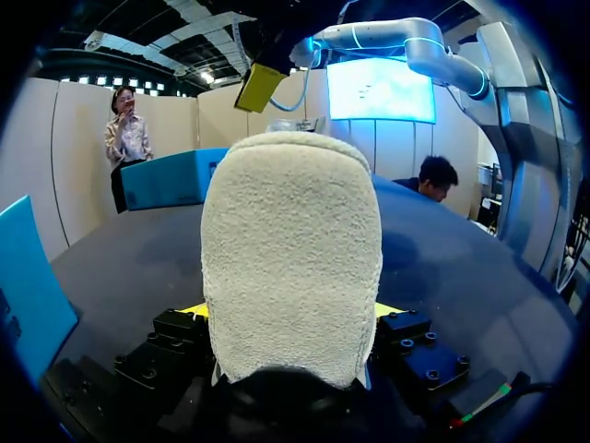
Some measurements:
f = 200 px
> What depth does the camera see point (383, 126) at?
about 185.6 centimeters
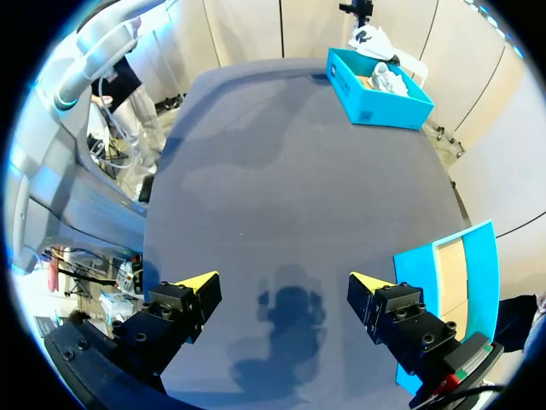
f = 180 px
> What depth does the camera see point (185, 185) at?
about 44.1 centimeters
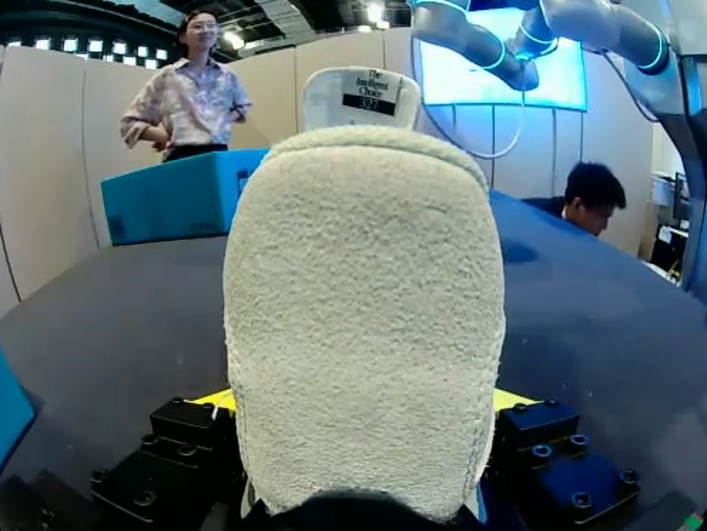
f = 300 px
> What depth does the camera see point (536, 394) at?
about 13.6 centimeters
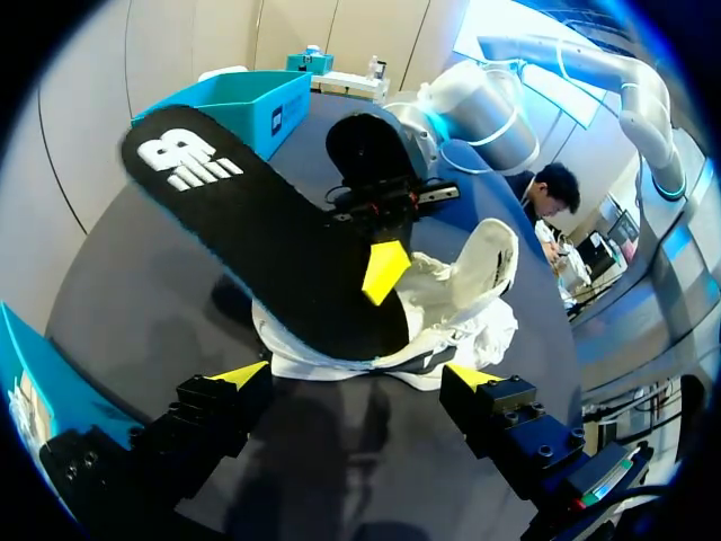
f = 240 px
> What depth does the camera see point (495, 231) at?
about 13.8 centimeters
